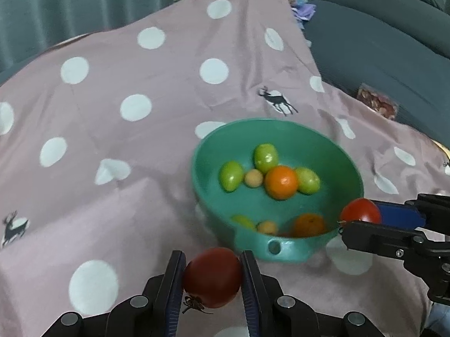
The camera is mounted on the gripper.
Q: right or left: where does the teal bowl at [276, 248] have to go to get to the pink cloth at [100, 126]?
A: Left
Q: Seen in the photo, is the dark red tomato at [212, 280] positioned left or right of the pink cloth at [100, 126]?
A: Right
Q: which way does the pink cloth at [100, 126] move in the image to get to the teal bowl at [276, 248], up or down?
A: Down
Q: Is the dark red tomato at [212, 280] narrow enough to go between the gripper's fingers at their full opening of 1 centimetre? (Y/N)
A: N
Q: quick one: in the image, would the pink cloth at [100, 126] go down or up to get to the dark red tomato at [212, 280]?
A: Down
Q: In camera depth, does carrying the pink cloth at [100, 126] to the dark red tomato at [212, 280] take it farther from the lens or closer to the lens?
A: Closer
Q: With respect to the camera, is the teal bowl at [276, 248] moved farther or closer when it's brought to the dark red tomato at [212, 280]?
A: Closer
